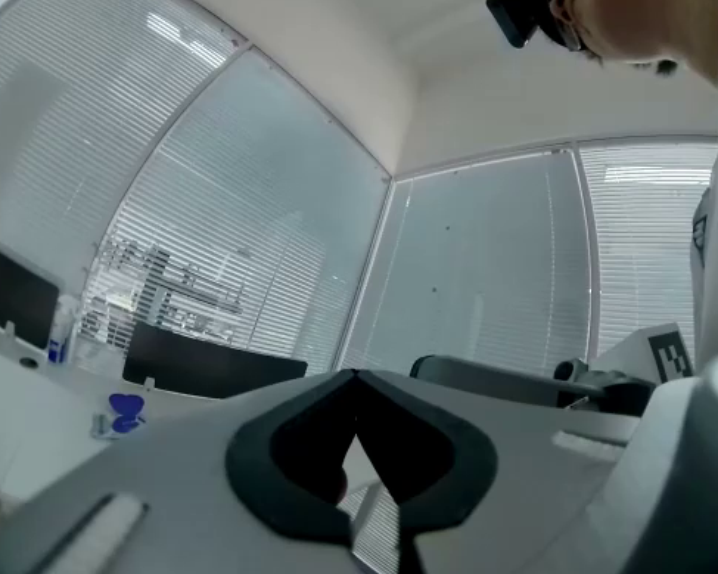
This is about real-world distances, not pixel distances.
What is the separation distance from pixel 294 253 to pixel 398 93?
1.65 metres

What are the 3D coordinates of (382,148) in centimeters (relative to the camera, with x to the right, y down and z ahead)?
(17.1, -97.6, 138.9)

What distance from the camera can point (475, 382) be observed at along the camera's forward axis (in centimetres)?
9.9

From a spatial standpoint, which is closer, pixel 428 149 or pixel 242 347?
pixel 242 347

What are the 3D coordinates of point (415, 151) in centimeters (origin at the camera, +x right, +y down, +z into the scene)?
(42.1, -99.8, 144.3)

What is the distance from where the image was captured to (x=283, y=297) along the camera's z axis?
1027 millimetres

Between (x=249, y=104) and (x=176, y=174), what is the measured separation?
0.47 m

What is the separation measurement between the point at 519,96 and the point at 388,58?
1.14m

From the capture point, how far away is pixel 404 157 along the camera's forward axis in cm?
149.3

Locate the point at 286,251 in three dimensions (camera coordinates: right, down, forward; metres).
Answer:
(-0.342, -0.164, 1.010)

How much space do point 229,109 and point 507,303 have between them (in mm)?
1441

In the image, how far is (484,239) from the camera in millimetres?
963

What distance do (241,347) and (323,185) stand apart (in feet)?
2.95

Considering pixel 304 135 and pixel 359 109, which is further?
pixel 359 109

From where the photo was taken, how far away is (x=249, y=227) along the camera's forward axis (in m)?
0.87

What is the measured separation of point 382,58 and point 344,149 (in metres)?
1.10

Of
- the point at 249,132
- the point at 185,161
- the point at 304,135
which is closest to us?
the point at 185,161

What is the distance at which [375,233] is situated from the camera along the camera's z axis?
142.0 centimetres

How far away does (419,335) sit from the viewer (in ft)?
3.45

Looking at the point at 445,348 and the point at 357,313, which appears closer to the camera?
the point at 445,348

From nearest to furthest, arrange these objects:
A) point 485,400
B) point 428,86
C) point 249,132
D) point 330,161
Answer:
point 485,400 < point 249,132 < point 330,161 < point 428,86

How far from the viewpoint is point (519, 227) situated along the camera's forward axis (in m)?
0.86

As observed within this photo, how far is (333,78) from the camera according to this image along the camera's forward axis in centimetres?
102.1
